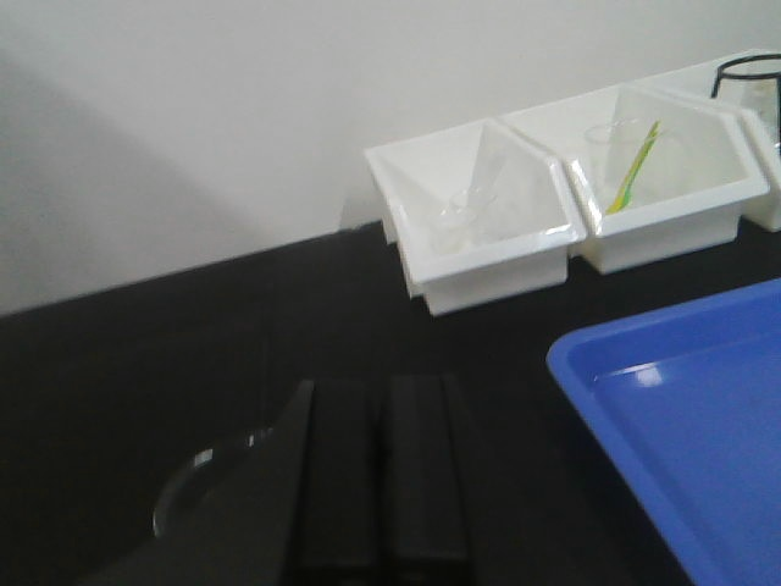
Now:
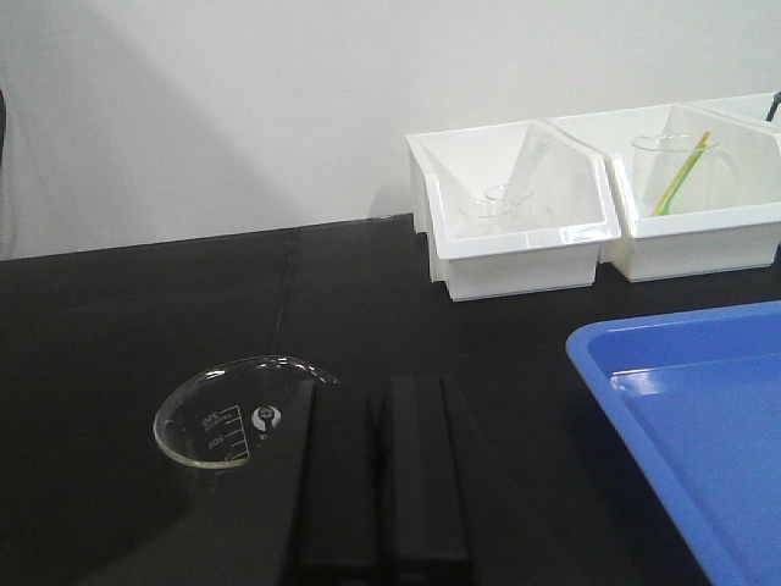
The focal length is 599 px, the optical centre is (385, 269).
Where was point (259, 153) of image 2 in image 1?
[220, 182]
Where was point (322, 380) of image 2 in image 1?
hidden
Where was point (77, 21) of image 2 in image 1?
[15, 74]
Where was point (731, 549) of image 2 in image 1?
[721, 552]
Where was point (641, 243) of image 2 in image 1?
[607, 240]
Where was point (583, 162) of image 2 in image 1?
[541, 167]
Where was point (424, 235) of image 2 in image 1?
[395, 246]
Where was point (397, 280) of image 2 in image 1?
[375, 298]
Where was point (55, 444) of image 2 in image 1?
[61, 524]
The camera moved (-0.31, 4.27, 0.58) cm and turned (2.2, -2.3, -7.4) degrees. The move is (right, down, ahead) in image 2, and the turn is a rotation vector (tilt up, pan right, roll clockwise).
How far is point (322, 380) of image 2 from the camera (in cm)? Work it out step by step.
In image 1: hidden, so can't triangulate
Depth by eye ≈ 32.4 cm
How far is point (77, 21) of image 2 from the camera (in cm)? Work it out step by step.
In image 1: (15, 74)
Lens distortion: small
Without the rotation = (15, 74) rotated by (-2.2, 2.3, 7.4) degrees = (77, 60)
Parallax in y = 60 - 21 = 39 px
Pixels from centre = 60 - 269 = -209 px
Depth = (focal length · move down - pixels from centre · move ahead) / parallax = (599 · 4.27 - (-209) · 0.58) / 39 = (2557.73 - (-121.22)) / 39 = 2678.95 / 39 = 68.7 cm
